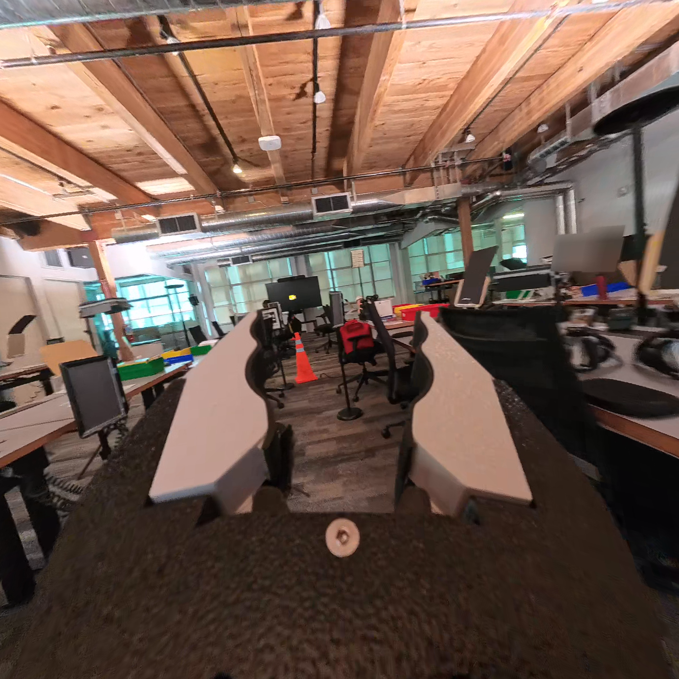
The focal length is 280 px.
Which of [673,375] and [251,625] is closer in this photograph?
[251,625]

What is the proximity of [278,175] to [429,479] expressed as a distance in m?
5.158

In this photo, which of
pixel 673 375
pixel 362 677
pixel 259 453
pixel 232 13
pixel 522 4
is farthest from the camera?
pixel 522 4

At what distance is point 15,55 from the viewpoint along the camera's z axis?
82.76 inches

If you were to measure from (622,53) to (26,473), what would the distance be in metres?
5.670

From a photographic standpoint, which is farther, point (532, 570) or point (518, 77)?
point (518, 77)

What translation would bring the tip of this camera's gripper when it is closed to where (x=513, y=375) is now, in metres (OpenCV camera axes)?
(0.440, 0.106, 0.569)

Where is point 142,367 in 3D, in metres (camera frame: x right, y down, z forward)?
(-1.416, 0.200, 2.049)

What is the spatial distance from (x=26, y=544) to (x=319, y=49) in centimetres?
446.3

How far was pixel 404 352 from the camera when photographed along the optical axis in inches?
191.00

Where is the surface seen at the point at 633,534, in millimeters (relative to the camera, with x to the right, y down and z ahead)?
(644, 426, 623)

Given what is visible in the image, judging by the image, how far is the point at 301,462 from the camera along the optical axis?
203.4 cm

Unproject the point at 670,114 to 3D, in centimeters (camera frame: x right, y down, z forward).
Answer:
(473.5, -321.3, 407.3)

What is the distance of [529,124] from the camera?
415.2 centimetres

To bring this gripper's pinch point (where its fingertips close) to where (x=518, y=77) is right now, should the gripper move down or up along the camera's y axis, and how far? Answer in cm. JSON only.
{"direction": "up", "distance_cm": 334.7}

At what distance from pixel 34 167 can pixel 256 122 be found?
3.112 m

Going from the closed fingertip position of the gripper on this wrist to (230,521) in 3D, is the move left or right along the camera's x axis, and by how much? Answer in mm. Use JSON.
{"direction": "left", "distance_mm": 20}

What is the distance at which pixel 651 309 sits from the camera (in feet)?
3.594

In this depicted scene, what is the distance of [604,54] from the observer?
10.057ft

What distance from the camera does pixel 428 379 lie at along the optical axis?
0.305ft

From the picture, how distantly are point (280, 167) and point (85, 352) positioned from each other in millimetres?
3514

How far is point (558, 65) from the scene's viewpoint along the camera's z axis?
139.64 inches

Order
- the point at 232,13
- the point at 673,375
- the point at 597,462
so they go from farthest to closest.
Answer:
the point at 232,13
the point at 673,375
the point at 597,462

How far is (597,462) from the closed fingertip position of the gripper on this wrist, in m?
0.763

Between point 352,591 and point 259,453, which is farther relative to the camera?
point 259,453

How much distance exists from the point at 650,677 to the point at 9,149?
4.915 meters

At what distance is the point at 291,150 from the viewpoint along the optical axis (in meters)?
4.530
